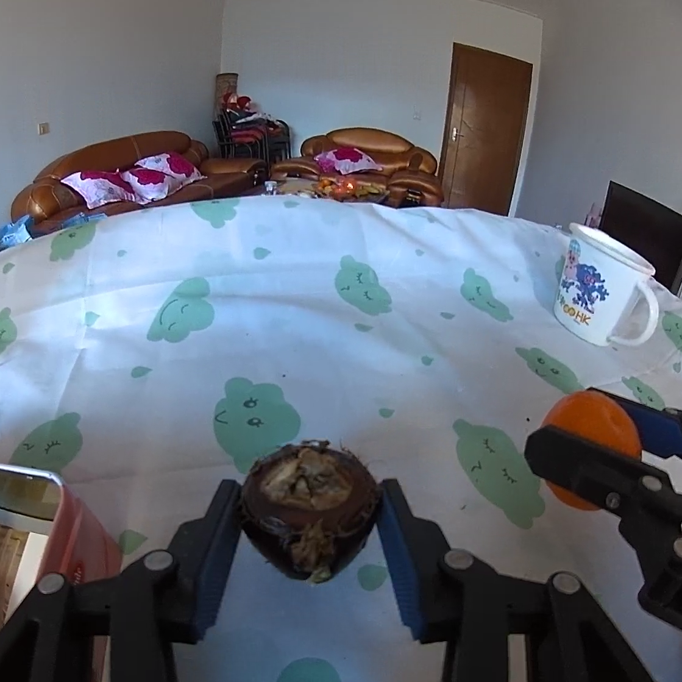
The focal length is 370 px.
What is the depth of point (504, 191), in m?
3.282
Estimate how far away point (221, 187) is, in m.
2.458
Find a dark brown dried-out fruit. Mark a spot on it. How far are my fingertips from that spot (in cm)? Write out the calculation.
Where the fingertips would meet: at (308, 492), depth ≈ 13.1 cm
Dark brown dried-out fruit: at (311, 499), depth ≈ 10.1 cm
Ahead = object depth - fingertip depth = 10.1 - 13.1 = -3.0 cm
Right of the fingertips ≈ 0.1 cm
Down from the fingertips ≈ -0.6 cm
Total distance = √(ahead² + right² + down²) = √((-3.0)² + 0.1² + (-0.6)²) = 3.1 cm
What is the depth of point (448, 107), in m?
2.852
